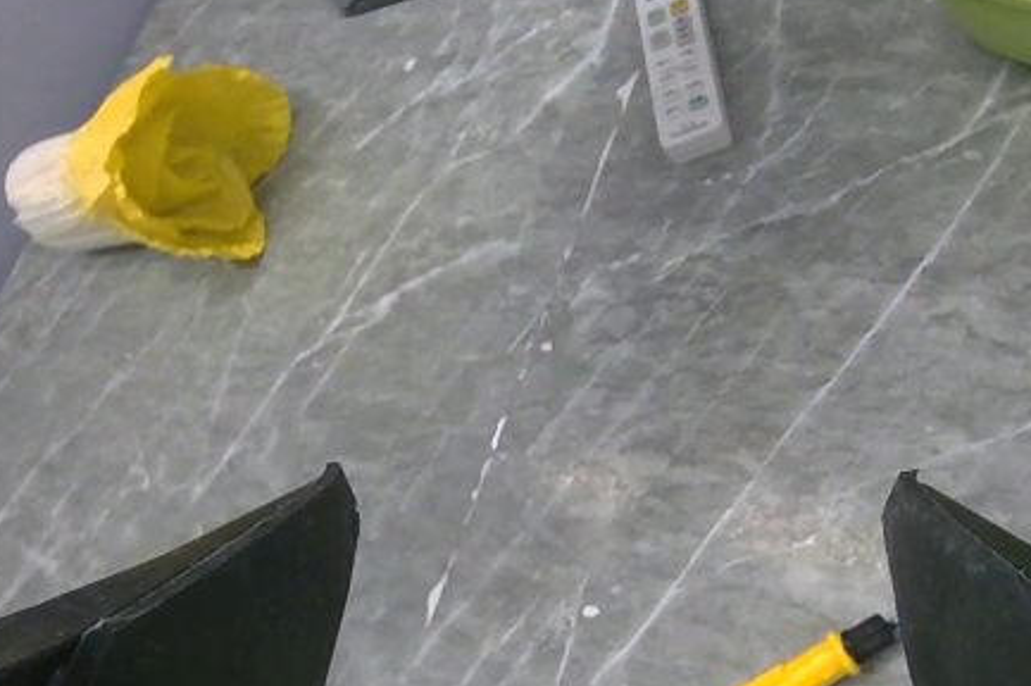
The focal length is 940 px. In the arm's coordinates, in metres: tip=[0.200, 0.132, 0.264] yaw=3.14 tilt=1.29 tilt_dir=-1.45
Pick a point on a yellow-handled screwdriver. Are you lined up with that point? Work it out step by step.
Yellow-handled screwdriver: at (839, 656)
Where the gripper would land, going straight down: (910, 661)
Gap right in the image ≈ -0.024 m
Gap up in the image ≈ 0.001 m
Image right, in the arm's axes = (cos(yaw), sin(yaw)) = (cos(3.14), sin(3.14)) = (-1.000, 0.002)
Image up, in the arm's axes = (-sin(yaw), cos(yaw)) = (-0.002, -1.000)
Move = gap right × image right + gap up × image up = -0.024 × (-1.000, 0.002) + 0.001 × (-0.002, -1.000) = (0.024, -0.001) m
Goal = tip + move = (0.200, 0.132) + (0.024, -0.001) = (0.224, 0.131) m
Length of the move = √(0.024² + (-0.001)²) = 0.024 m
Lined up (within 0.02 m)? 0.024 ≥ 0.02, so no
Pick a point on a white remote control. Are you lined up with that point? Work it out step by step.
White remote control: at (670, 13)
Where the gripper would land, going straight down: (910, 661)
Gap right in the image ≈ -0.093 m
Gap up in the image ≈ 0.350 m
Image right, in the arm's axes = (cos(yaw), sin(yaw)) = (cos(3.14), sin(3.14)) = (-1.000, 0.002)
Image up, in the arm's axes = (-sin(yaw), cos(yaw)) = (-0.002, -1.000)
Move = gap right × image right + gap up × image up = -0.093 × (-1.000, 0.002) + 0.350 × (-0.002, -1.000) = (0.092, -0.350) m
Goal = tip + move = (0.200, 0.132) + (0.092, -0.350) = (0.292, -0.218) m
Length of the move = √(0.092² + (-0.350)²) = 0.362 m
Lined up (within 0.02 m)? 0.362 ≥ 0.02, so no
